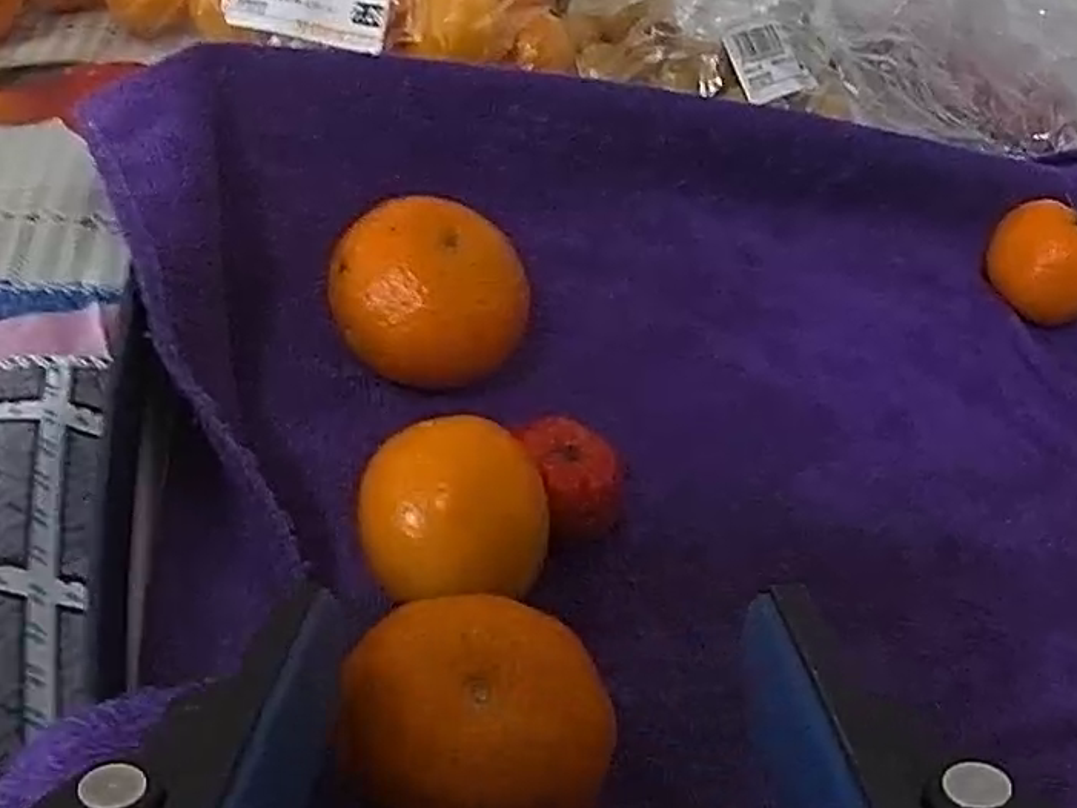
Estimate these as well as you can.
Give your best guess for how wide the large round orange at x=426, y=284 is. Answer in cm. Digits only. 4.1
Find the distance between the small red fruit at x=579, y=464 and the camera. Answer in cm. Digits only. 17.1
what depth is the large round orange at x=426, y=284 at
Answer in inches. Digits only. 7.2
